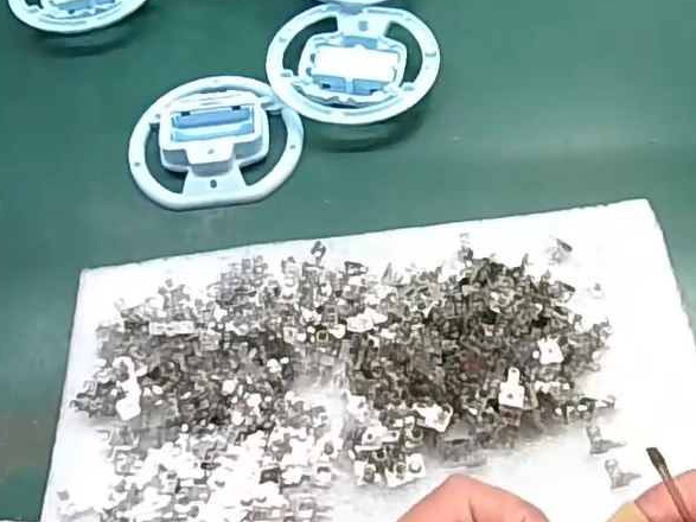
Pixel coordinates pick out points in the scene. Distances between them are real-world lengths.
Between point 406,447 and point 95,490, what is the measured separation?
138mm

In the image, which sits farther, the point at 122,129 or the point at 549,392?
the point at 122,129

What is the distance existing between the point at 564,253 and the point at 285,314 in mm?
148

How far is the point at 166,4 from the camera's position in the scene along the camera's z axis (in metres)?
0.492

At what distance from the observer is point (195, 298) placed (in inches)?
14.12

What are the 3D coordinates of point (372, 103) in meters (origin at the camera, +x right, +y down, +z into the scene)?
(0.015, -0.096, 0.418)

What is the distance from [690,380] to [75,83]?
403mm

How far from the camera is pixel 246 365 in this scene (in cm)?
33.5

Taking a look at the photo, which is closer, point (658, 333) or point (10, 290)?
point (658, 333)

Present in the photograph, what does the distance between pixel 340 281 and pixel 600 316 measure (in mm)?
129

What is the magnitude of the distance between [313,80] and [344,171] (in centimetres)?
6.6

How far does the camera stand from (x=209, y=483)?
1.011 ft

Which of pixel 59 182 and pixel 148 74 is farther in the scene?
pixel 148 74

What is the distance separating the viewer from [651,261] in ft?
1.203

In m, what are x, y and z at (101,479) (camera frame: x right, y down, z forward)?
(-0.110, 0.096, 0.317)

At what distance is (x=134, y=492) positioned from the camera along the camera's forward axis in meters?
0.312

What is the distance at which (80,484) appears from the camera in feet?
1.039

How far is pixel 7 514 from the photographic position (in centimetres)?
32.4

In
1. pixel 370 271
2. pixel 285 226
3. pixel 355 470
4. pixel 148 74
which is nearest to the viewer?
pixel 355 470

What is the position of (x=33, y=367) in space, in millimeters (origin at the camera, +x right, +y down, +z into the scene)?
(-159, 53, 355)

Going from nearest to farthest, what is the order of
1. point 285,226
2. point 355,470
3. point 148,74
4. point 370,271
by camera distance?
point 355,470
point 370,271
point 285,226
point 148,74

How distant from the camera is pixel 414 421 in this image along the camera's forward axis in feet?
1.050

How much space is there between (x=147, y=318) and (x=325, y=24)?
234mm
